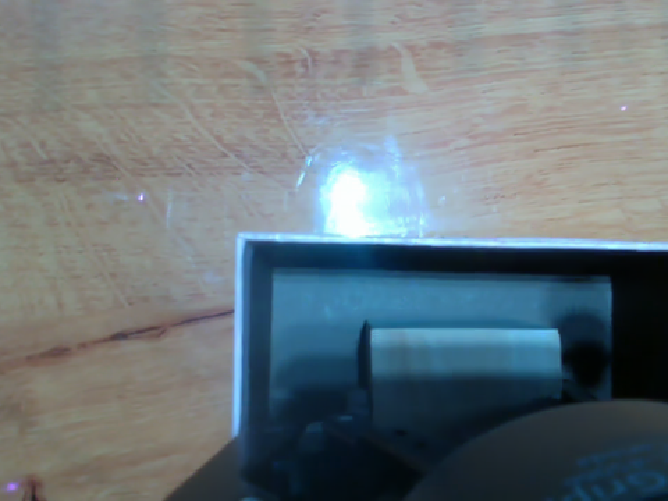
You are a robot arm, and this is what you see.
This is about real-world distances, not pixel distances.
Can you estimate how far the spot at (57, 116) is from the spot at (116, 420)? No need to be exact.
Roughly 13 cm.

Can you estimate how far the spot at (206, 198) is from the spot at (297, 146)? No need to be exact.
Roughly 4 cm.

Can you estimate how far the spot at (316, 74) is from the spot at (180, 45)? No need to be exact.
Roughly 6 cm.

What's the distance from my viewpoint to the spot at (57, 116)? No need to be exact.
Roughly 27 cm.

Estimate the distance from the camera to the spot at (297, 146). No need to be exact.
Roughly 27 cm.

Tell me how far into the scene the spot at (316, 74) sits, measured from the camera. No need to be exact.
Roughly 27 cm.

